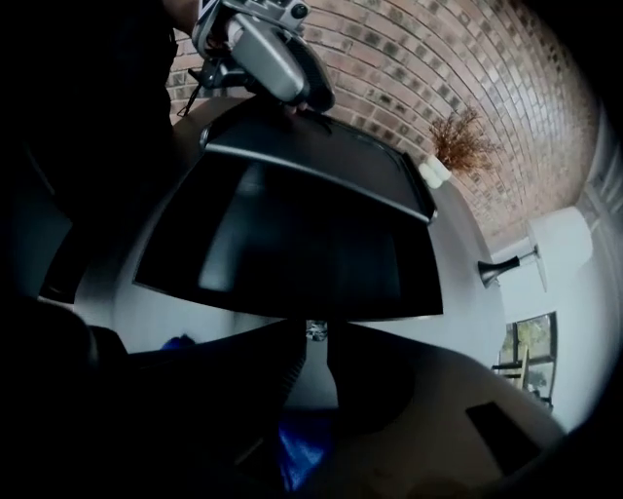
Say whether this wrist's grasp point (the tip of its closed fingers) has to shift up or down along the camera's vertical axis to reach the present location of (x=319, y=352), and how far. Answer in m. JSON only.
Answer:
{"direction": "down", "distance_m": 0.046}

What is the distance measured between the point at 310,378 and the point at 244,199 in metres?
0.205

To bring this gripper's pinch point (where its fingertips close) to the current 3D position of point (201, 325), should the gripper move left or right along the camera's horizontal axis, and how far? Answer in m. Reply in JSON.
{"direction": "left", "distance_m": 0.094}

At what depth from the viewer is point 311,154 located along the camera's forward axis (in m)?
0.120

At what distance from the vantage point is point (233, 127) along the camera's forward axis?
0.356 feet

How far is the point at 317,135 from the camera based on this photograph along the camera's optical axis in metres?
0.141

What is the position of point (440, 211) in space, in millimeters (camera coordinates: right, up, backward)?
(371, 106, -339)

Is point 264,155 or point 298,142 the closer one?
point 264,155

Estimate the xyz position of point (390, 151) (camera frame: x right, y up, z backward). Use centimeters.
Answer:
(12.3, 15.0, -18.9)

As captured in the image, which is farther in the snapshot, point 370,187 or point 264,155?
point 370,187

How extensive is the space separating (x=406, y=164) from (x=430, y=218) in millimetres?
108

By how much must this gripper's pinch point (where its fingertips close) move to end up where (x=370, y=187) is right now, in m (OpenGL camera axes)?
(0.061, 0.109, -0.019)

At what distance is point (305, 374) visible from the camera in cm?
11.0

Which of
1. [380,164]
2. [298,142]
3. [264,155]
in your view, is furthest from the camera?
[380,164]

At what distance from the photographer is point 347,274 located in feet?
0.539

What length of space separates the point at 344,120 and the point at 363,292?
25.08 inches

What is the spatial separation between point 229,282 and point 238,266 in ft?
0.057

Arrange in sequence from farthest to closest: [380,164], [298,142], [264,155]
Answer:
[380,164]
[298,142]
[264,155]

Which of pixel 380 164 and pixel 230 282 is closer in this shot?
pixel 230 282

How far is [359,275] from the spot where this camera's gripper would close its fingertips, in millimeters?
91

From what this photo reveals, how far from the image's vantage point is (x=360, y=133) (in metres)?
0.179

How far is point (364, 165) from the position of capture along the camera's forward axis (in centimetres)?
14.1

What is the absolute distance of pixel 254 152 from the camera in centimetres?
10.1

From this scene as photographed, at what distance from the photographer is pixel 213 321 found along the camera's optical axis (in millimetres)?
112

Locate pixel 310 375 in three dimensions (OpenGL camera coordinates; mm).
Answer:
(-2, -118, -111)

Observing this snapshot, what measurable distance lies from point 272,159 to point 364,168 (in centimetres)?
9.4

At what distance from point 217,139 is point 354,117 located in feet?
1.980
